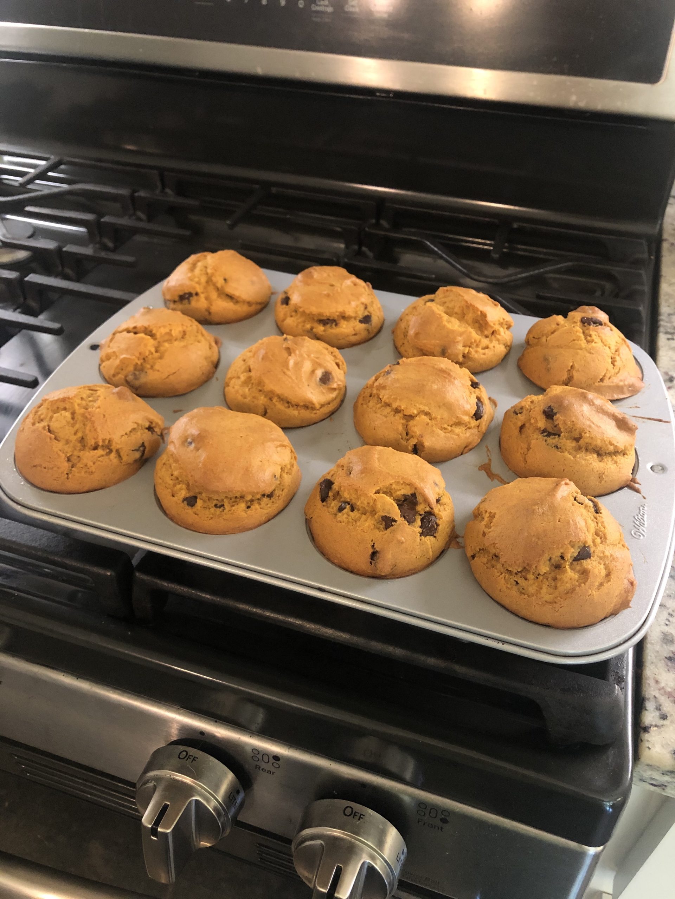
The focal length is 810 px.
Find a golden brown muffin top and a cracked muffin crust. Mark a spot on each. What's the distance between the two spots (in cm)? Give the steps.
Golden brown muffin top: at (542, 528), depth ≈ 34.8 cm
Cracked muffin crust: at (549, 553), depth ≈ 34.5 cm
Difference across the image ≈ 1.1 cm
Depth difference = 34.8 - 34.5 = 0.3 cm
Total distance = √(difference across the image² + depth difference²) = √(1.1² + 0.3²) = 1.1 cm
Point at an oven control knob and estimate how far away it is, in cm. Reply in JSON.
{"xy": [182, 806], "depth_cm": 32.1}
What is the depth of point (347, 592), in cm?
34.4
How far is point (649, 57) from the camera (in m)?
0.482
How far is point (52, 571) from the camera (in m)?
0.376
